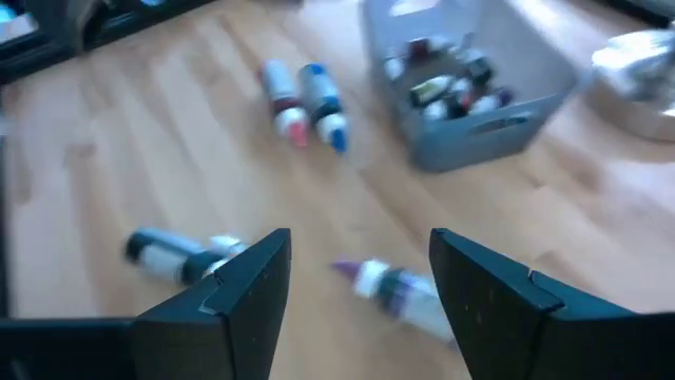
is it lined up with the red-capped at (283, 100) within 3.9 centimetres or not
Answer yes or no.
No.

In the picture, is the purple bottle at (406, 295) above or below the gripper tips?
Below.

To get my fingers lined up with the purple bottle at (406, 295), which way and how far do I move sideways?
Right 3.8 centimetres.

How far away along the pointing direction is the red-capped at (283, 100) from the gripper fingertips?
~26.9 centimetres.

